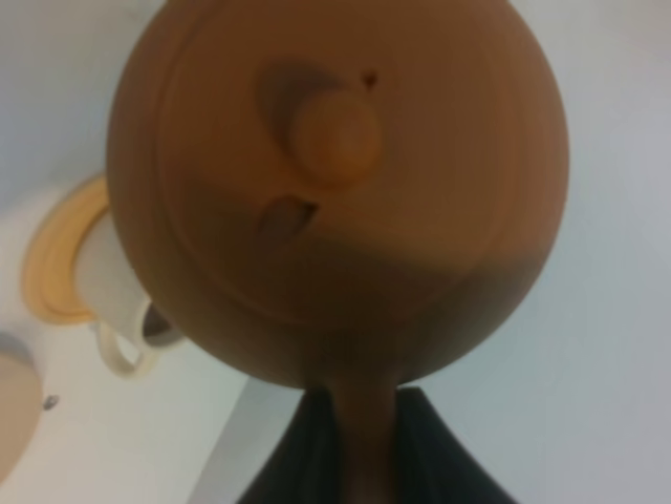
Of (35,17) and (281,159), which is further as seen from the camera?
(35,17)

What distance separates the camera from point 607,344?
0.380m

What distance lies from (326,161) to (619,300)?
12.76 inches

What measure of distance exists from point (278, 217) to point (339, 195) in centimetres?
1.0

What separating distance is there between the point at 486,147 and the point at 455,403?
0.349 m

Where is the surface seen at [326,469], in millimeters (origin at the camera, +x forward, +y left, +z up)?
(91, 2, -30)

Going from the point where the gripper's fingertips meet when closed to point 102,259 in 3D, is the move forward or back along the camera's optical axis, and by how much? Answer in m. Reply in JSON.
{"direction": "forward", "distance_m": 0.102}

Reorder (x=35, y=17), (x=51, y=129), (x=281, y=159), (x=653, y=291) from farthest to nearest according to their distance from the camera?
(x=653, y=291)
(x=51, y=129)
(x=35, y=17)
(x=281, y=159)

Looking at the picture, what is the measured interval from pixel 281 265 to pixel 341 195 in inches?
0.56

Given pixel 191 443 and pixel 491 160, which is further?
pixel 191 443

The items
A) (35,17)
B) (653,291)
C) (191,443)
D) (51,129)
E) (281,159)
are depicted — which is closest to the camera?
(281,159)

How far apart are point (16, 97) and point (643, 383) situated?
35.2 cm

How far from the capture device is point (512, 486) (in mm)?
425

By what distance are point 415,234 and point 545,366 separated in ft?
1.076

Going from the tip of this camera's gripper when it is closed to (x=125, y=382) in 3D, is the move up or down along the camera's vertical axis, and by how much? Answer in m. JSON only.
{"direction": "down", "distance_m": 0.036}

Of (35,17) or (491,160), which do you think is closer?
(491,160)

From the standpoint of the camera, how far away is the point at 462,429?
1.414 feet

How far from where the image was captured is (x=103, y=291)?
8.75 inches

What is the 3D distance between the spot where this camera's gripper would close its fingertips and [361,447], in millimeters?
24

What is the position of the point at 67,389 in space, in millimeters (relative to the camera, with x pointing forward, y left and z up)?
(288, 121, -60)

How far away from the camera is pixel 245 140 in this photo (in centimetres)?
9.8

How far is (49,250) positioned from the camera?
0.727ft

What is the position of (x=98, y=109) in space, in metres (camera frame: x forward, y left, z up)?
(0.211, 0.079, 0.047)

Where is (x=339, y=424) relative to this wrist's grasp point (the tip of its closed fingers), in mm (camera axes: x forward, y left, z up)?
(-21, 2, 4)

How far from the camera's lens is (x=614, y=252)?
1.206 feet

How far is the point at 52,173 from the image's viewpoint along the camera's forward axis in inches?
8.30

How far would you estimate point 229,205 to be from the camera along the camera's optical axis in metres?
0.099
